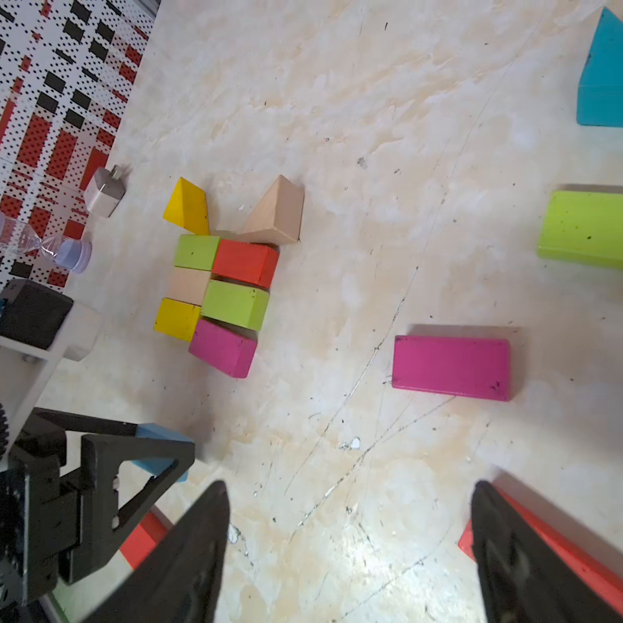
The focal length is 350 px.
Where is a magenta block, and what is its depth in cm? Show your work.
Location: (460, 366)
Edge pixels: (393, 362), (509, 371)
Apparent size = √((509 - 393)² + (371 - 362)²) = 116 px
Real size ≈ 5.9 cm
Depth = focal length × real size / apparent size = 350 × 5.9 / 116 = 17.8 cm
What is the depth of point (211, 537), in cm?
8.5
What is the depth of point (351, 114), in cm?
27.8
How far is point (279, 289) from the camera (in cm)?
27.8
